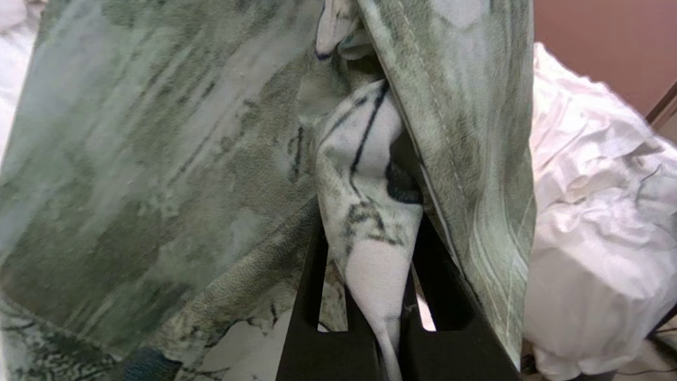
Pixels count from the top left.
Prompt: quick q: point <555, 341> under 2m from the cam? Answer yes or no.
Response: Yes.

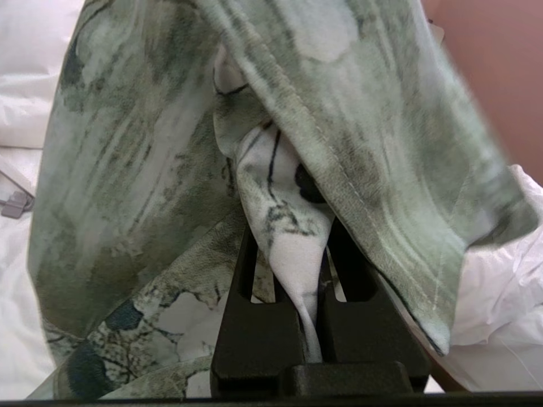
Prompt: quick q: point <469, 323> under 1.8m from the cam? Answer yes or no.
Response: Yes.

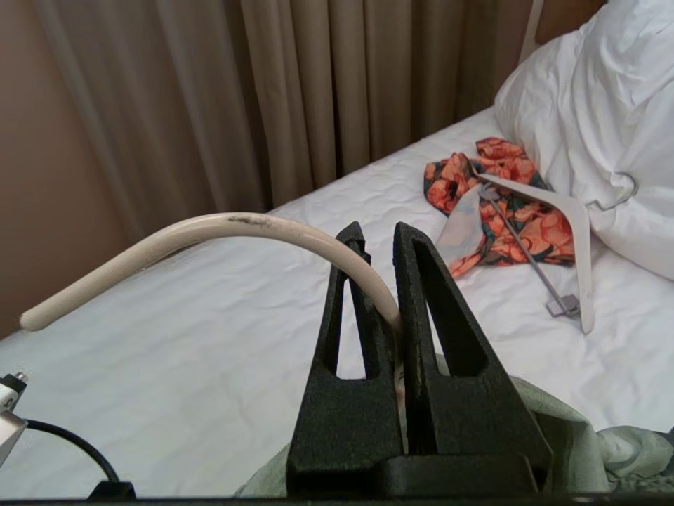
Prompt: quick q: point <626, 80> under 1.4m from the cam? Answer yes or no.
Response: Yes.

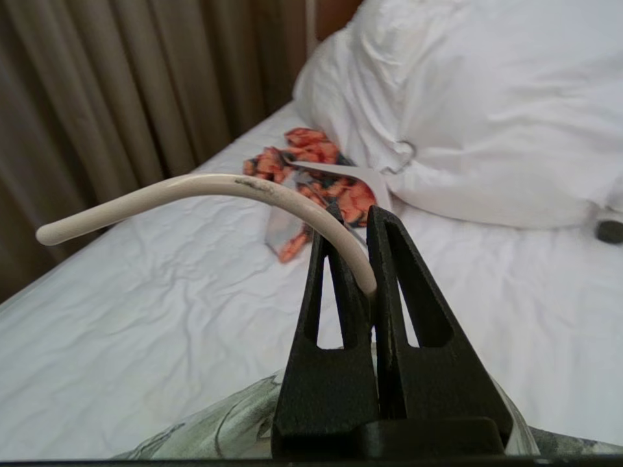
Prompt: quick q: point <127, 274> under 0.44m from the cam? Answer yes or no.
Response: No.

